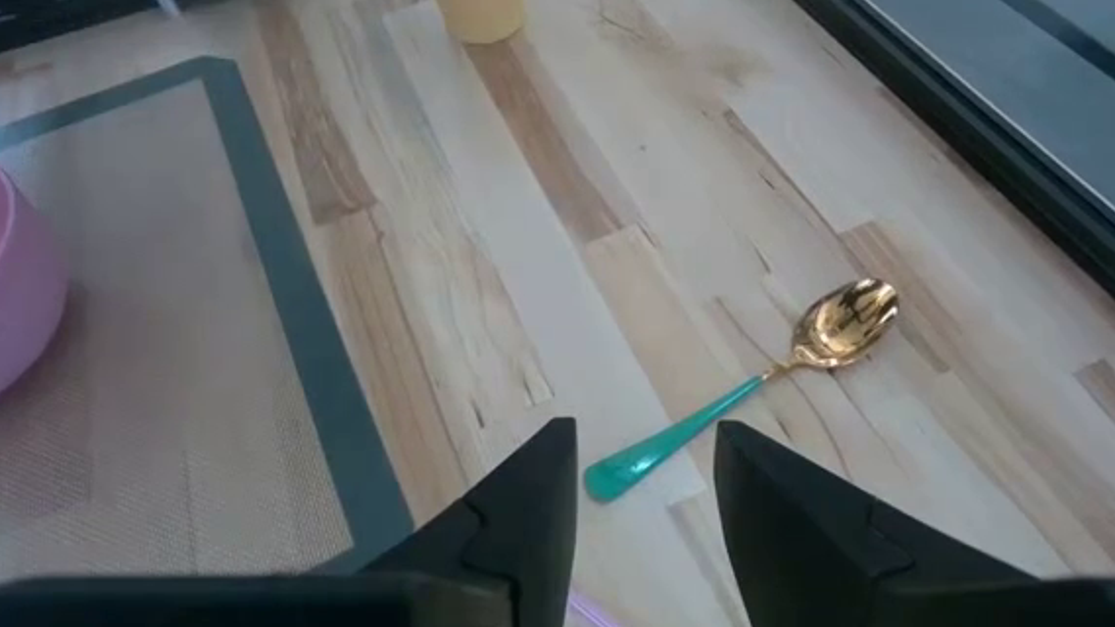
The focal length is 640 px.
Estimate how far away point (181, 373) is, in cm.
32.1
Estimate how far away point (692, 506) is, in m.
0.268
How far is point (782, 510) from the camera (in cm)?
7.7
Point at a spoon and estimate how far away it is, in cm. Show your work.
Position in the image: (845, 322)
Opposite edges: (590, 495), (895, 292)
Apparent size = √((895 - 590)² + (495 - 292)²) = 366 px
Real size ≈ 17.0 cm
Distance from the camera = focal length × real size / apparent size = 640 × 17.0 / 366 = 29.7 cm
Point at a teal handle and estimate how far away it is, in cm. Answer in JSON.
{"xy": [622, 469], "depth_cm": 27.6}
